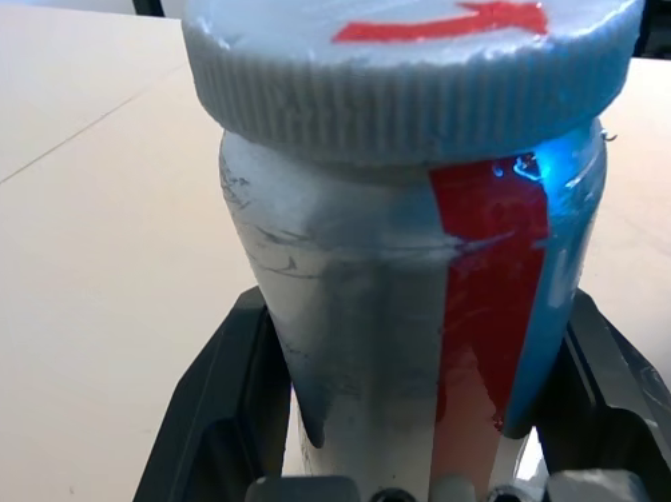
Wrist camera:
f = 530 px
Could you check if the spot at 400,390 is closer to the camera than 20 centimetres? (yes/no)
Yes.

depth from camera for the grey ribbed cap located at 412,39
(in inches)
Estimated at 2.4 inches.

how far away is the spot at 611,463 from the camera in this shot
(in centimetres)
Looks like 8.4 centimetres.

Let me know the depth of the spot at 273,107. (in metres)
The spot at 273,107 sits about 0.065 metres away.

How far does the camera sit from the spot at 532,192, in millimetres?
Maybe 66 millimetres.

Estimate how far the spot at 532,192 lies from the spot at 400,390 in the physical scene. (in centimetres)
Best guess: 3.8 centimetres.

